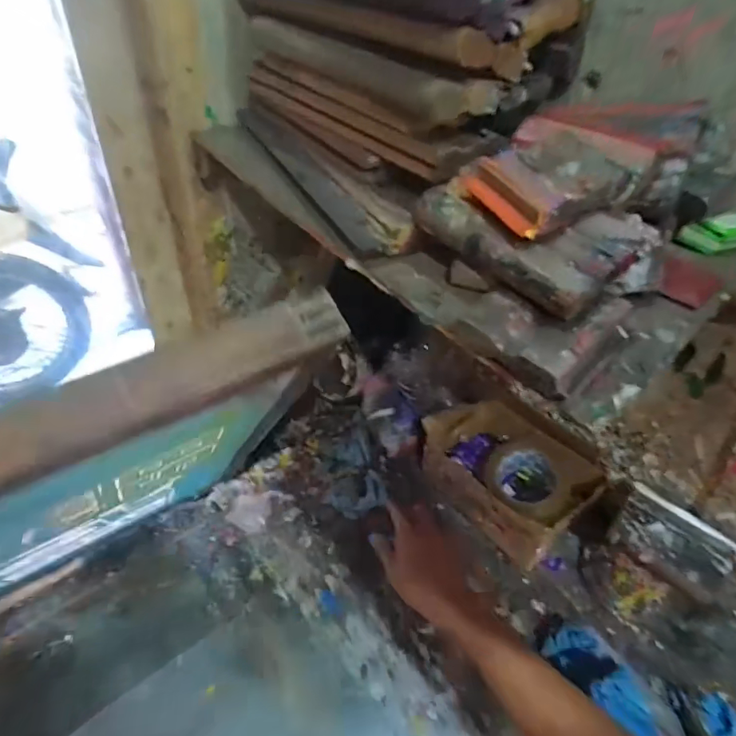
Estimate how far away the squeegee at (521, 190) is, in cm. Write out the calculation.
Endpoints: (475, 161), (558, 229)
True size ≈ 7.9 cm
Apparent size = √((558 - 475)² + (229 - 161)²) = 107 px
Focal length ≈ 490 px
Depth = focal length × true size / apparent size = 490 × 7.9 / 107 = 36.2 cm
